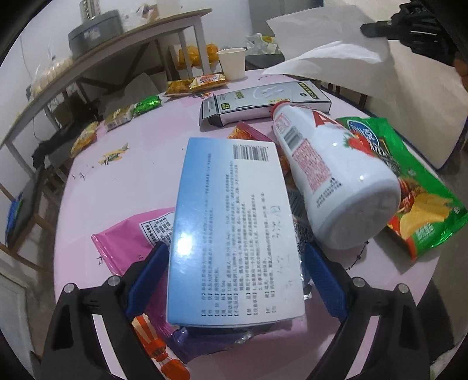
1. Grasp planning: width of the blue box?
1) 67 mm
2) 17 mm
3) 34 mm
1)
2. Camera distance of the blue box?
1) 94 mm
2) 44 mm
1)
